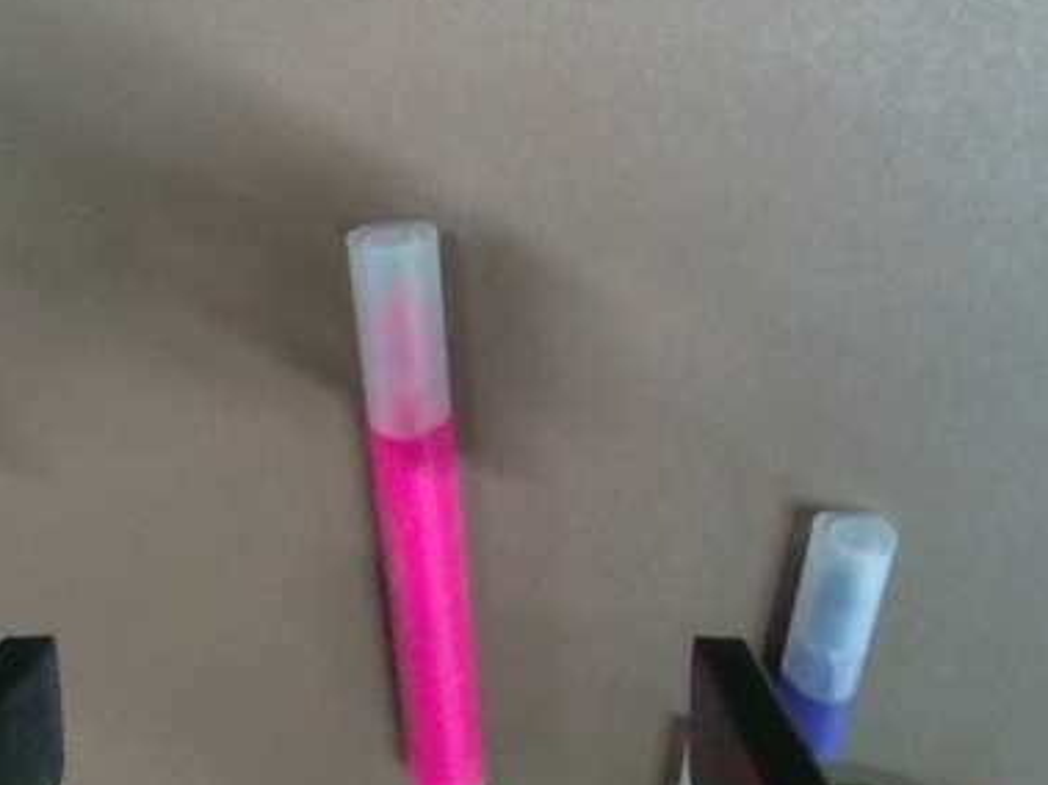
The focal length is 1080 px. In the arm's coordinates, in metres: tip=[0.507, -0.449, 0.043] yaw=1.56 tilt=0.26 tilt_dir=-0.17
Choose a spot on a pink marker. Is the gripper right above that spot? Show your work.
Pink marker: at (396, 275)
Spot straight below the gripper: (398, 558)
Offset right in the image ≈ 0.002 m
Offset up in the image ≈ 0.057 m
Image right, in the arm's axes = (cos(yaw), sin(yaw)) = (cos(1.56), sin(1.56)) = (0.011, 1.000)
Image up, in the arm's axes = (-sin(yaw), cos(yaw)) = (-1.000, 0.011)
Move = offset right × image right + offset up × image up = 0.002 × (0.011, 1.000) + 0.057 × (-1.000, 0.011) = (-0.057, 0.003) m
New position = tip + move = (0.507, -0.449) + (-0.057, 0.003) = (0.450, -0.446) m
Length of the move = √((-0.057)² + 0.003²) = 0.057 m
Lined up (within 0.02 m)? 0.057 ≥ 0.02, so no
